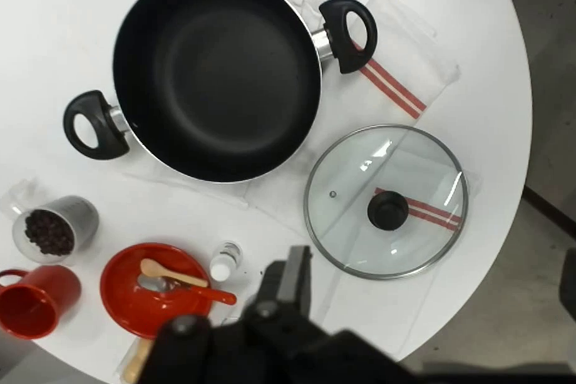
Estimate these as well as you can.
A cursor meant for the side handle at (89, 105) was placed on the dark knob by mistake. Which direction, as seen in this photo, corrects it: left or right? left
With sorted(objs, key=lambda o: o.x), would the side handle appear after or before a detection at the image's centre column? before
